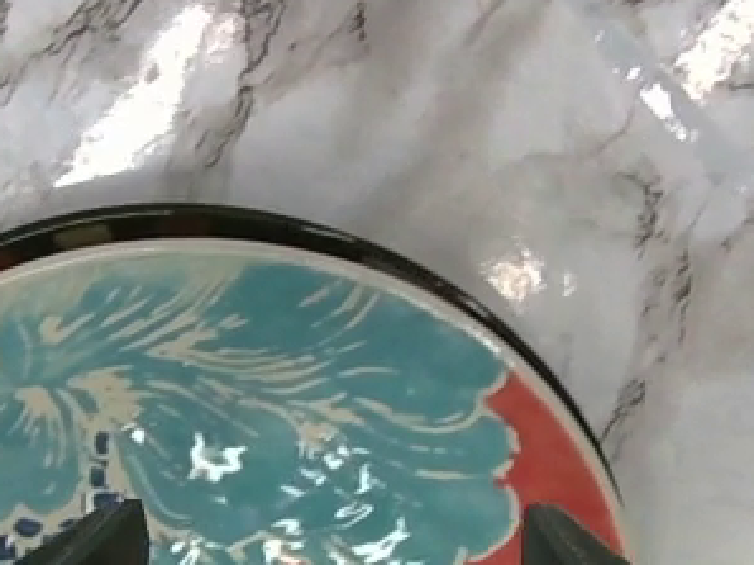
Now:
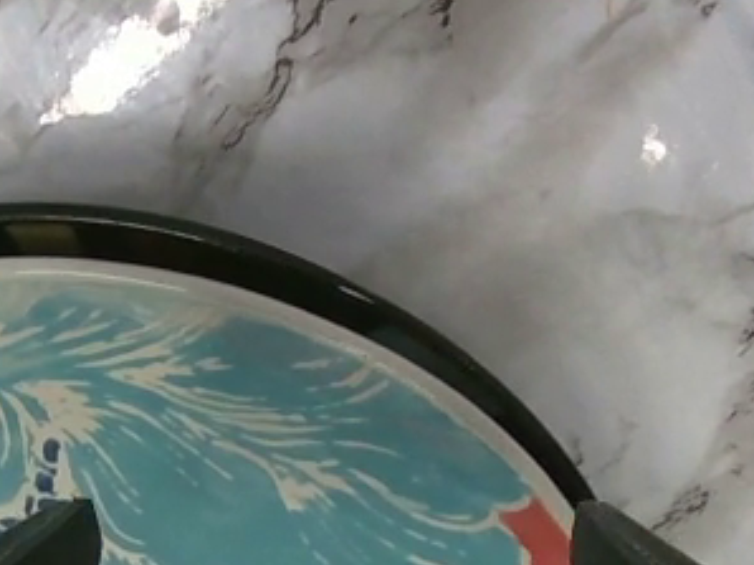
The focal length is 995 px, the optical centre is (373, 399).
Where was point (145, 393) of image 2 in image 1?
[178, 366]
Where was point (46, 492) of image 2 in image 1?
[99, 487]
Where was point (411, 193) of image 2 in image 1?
[359, 175]
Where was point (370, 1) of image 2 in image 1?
[304, 30]
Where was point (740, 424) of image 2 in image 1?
[653, 316]
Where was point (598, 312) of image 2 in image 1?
[523, 245]
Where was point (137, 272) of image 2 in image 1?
[168, 242]
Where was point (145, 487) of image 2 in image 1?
[185, 460]
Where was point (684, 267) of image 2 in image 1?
[579, 193]
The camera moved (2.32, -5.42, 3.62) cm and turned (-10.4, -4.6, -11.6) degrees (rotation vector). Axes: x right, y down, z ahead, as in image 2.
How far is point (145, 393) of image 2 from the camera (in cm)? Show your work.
In image 1: (178, 366)
Lens distortion: small
Corrected for the turn = (178, 366) rotated by (10.4, 4.6, 11.6) degrees = (285, 153)
Disparity in y = 153 − 393 = -240 px
Pixels from centre = 153 − 399 = -246 px
Depth = (focal length × move down − pixels from centre × move ahead) ÷ disparity = (995 × (-5.42) − (-246) × 3.62) ÷ (-240) = (-5392.9 − (-890.52)) ÷ (-240) = -4502.38 ÷ (-240) = 18.8 cm
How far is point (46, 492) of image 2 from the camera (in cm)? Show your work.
In image 1: (99, 487)
Lens distortion: small
Corrected for the turn = (99, 487) rotated by (10.4, 4.6, 11.6) degrees = (188, 259)
Disparity in y = 259 − 492 = -233 px
Pixels from centre = 259 − 399 = -140 px
Depth = (focal length × move down − pixels from centre × move ahead) ÷ disparity = (995 × (-5.42) − (-140) × 3.62) ÷ (-233) = (-5392.9 − (-506.8)) ÷ (-233) = -4886.1 ÷ (-233) = 21.0 cm
